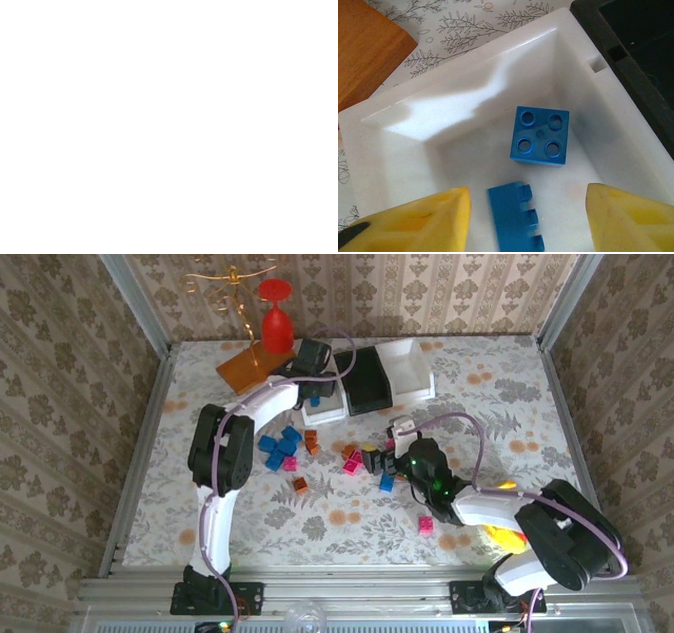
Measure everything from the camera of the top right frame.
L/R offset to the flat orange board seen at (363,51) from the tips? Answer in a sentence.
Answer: Centering the tool tip on the flat orange board seen at (363,51) calls for a sideways translation of 13.5 cm to the left.
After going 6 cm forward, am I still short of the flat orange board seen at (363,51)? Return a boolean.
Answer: True
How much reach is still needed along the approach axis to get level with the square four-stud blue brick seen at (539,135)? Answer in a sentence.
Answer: Along the tool axis, the square four-stud blue brick seen at (539,135) sits beyond the tool tip by 4.1 cm.
